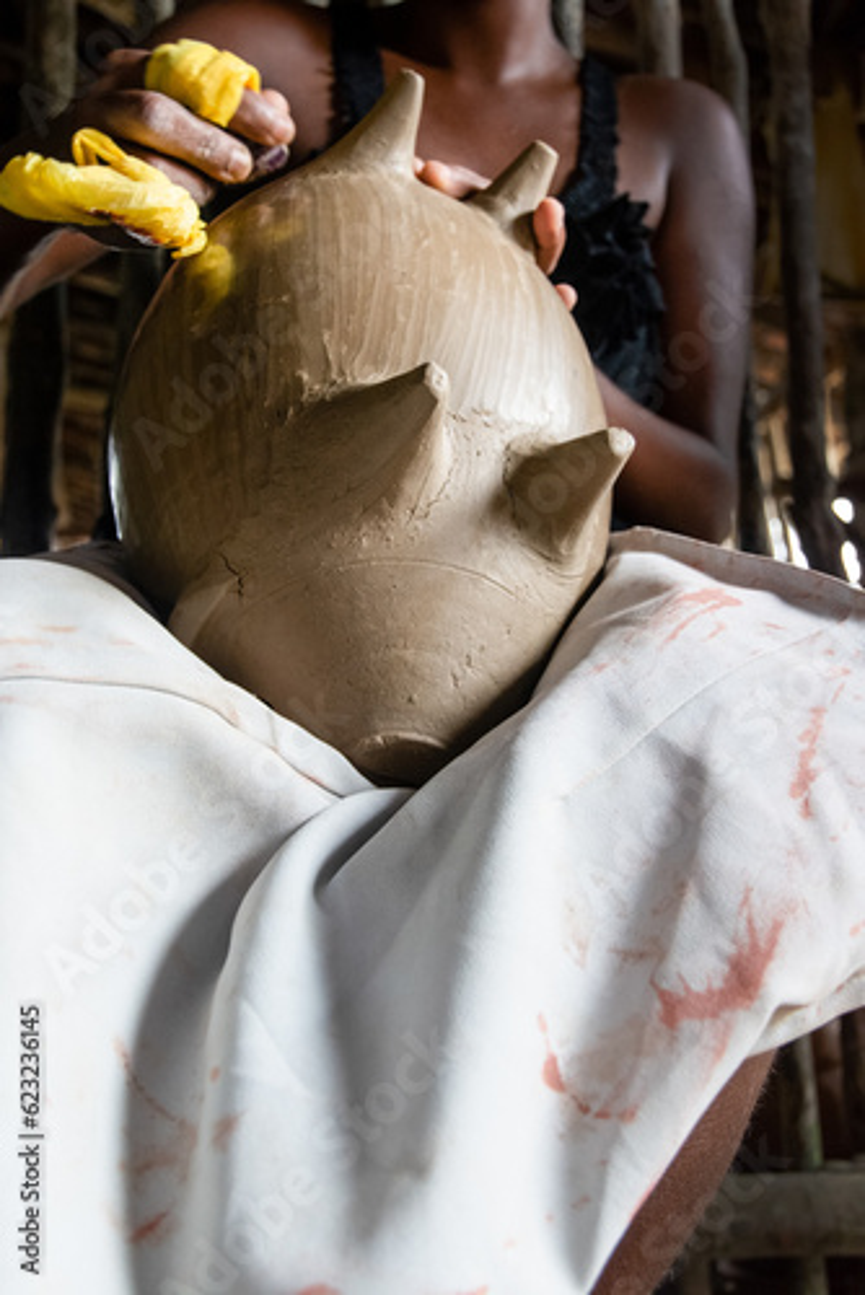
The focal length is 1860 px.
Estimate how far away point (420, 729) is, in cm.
90.1
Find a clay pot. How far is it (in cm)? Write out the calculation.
Location: (369, 451)
Endpoints: (384, 778), (394, 84)
Size in pixels = √((394 − 384)² + (778 − 84)²) = 694 px
Actual size ≈ 34.0 cm
Distance from the camera = focal length × actual size ÷ size in pixels = 1860 × 34.0 ÷ 694 = 91.1 cm
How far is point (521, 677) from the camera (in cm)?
92.6
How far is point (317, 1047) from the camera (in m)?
0.743
